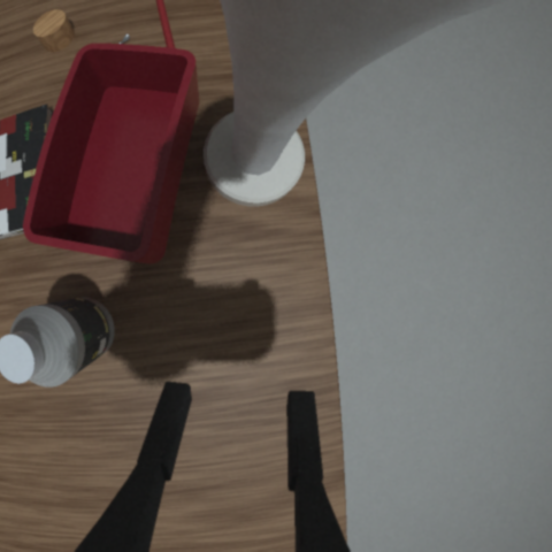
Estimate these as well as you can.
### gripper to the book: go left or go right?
Left, I think.

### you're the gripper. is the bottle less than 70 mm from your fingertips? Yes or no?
no

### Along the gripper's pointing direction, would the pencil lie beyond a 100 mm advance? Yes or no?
yes

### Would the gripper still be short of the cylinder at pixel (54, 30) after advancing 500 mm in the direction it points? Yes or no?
no

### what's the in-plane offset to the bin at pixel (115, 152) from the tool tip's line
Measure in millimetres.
Shift it 134 mm to the left and 86 mm up.

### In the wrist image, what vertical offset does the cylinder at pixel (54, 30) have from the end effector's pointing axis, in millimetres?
Around 226 mm up, I think.

